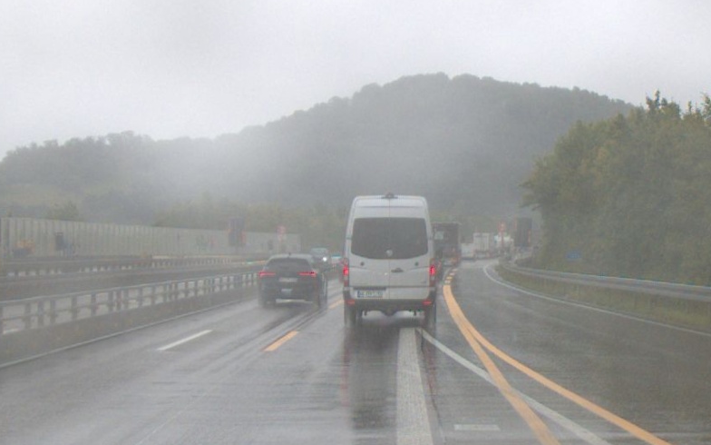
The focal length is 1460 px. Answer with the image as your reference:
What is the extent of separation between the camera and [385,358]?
29.9m

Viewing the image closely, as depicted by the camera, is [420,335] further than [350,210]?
No

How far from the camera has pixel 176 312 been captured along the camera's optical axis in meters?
33.2

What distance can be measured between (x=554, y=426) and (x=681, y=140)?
135 feet

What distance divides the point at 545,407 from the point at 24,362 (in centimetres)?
843

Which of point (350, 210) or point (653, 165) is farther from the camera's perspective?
point (653, 165)

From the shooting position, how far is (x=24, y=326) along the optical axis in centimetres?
2124

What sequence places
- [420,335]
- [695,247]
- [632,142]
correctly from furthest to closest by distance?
[632,142] > [695,247] > [420,335]

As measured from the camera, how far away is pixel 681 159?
2024 inches

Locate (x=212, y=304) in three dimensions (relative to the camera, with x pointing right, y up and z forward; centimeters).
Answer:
(-381, -209, 3931)

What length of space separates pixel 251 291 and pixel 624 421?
3526 centimetres

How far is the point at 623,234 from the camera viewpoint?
6017 centimetres

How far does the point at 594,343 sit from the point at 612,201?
1463cm

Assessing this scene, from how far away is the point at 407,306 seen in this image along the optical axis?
97.6 feet

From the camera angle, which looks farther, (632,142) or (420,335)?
(632,142)

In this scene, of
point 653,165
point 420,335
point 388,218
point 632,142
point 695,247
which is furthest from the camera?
point 632,142

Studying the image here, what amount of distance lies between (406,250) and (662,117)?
30.9 metres

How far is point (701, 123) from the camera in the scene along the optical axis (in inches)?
1862

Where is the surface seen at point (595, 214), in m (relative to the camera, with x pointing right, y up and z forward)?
(12.06, 0.35, 73.10)

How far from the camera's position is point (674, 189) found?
169 feet

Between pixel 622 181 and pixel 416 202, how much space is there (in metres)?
34.7

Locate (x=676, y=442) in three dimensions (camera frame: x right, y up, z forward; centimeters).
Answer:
(262, -171, 1180)

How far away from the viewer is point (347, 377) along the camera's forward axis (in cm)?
2986
